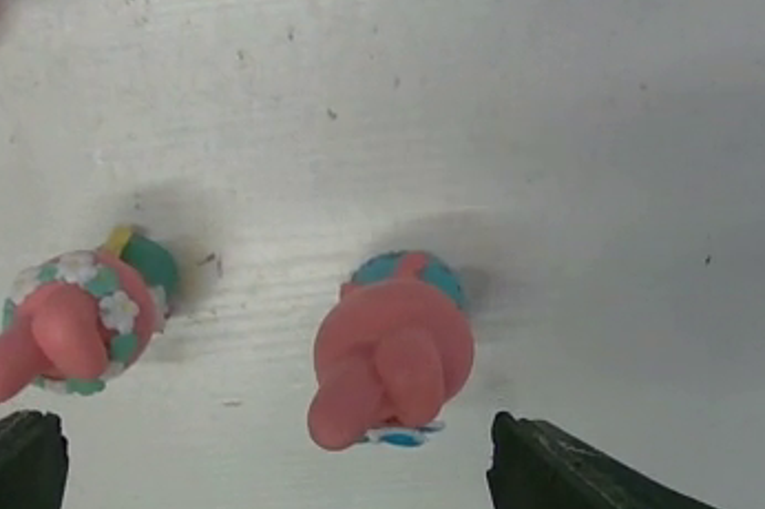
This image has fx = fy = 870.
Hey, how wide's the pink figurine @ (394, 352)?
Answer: Just about 0.042 meters.
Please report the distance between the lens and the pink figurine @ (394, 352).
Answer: The depth is 0.213 meters.
